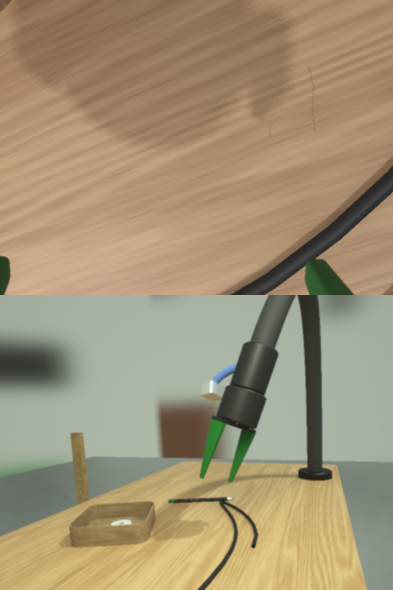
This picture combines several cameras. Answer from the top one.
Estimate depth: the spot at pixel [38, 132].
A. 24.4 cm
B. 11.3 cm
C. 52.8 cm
A
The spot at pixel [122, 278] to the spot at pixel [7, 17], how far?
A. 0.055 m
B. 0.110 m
B
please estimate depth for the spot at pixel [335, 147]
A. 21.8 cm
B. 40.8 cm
A
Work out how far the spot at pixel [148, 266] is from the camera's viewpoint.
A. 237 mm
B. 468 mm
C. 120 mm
A
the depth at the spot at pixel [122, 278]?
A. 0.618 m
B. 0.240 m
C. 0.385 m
B
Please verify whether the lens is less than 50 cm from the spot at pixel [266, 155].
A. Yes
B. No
A
